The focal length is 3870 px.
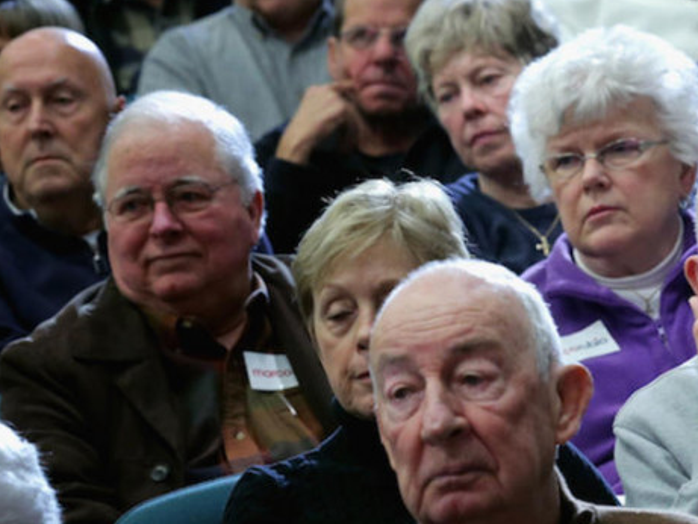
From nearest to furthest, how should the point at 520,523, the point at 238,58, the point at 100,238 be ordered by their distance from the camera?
the point at 520,523 < the point at 100,238 < the point at 238,58

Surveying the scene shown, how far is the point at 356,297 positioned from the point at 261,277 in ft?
2.99

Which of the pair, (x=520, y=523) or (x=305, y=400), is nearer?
(x=520, y=523)

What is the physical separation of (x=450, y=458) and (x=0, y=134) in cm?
334

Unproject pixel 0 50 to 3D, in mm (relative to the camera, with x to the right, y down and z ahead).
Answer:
(-701, -425, 7823)

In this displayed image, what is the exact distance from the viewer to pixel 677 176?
6137 millimetres

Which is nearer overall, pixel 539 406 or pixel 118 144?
pixel 539 406

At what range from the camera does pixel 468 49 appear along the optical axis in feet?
24.0

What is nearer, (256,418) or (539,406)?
(539,406)

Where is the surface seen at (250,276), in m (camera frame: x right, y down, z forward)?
(-0.15, 0.02, 6.10)

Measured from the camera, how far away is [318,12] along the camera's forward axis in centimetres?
902

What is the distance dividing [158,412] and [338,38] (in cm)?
254

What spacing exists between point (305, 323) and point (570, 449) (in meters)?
1.30

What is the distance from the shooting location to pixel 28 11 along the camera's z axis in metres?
7.95

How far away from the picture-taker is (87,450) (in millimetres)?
5625

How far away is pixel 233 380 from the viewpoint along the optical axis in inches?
234

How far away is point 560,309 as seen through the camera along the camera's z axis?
595 centimetres

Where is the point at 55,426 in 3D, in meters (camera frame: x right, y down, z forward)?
(-0.42, 0.24, 5.61)

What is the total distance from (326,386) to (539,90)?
635 mm

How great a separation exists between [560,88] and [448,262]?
75.9 inches

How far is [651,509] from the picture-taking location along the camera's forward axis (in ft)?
13.9

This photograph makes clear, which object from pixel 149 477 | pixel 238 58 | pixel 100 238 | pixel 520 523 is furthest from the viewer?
pixel 238 58

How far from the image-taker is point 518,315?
411 cm
